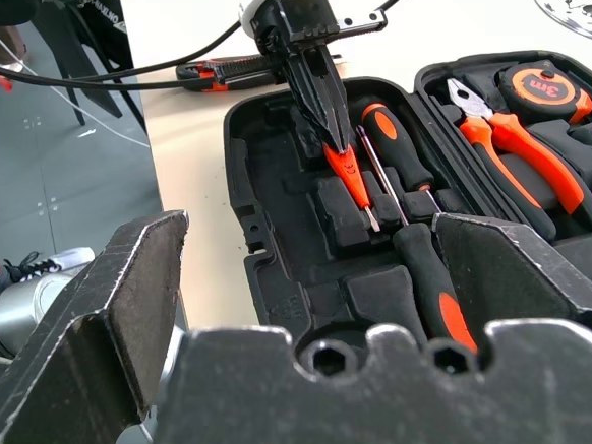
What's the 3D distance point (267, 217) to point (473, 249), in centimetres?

About 16.4 centimetres.

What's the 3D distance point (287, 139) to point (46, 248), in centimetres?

About 117.0 centimetres.

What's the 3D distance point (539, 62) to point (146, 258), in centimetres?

About 36.2 centimetres.

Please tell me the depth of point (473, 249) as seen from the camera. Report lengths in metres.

About 0.087 metres.

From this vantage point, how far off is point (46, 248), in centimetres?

About 119.3 centimetres.

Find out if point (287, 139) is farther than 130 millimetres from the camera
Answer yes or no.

Yes.

